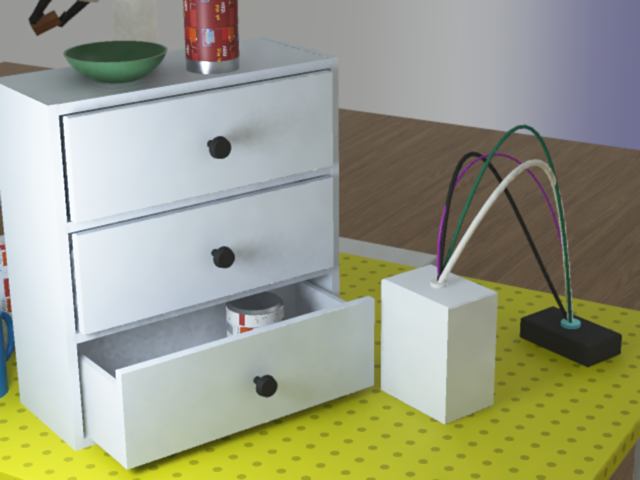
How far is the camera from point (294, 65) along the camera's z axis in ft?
5.440

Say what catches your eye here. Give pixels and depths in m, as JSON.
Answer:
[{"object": "block", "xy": [46, 23], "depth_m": 2.566}]

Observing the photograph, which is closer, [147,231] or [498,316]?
[147,231]

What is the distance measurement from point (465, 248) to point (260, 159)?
130.40 inches

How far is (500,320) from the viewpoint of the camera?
1.979 metres

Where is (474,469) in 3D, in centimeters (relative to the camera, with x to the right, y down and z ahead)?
(18.1, 26.8, 157.5)

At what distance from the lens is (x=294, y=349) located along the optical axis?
5.429 feet

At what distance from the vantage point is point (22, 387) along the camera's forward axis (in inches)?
68.05

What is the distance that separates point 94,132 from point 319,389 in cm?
44.2

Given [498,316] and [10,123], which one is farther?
[498,316]

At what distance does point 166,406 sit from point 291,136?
1.207 ft

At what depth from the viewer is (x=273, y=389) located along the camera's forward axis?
1615 millimetres

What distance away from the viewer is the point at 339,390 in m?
1.719

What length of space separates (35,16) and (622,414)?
4.576 feet

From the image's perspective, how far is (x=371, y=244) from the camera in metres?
3.899

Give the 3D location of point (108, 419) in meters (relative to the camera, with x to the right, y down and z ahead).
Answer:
(-0.247, 0.210, 1.573)

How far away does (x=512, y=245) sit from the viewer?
16.179 feet

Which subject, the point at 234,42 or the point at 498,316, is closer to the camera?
the point at 234,42
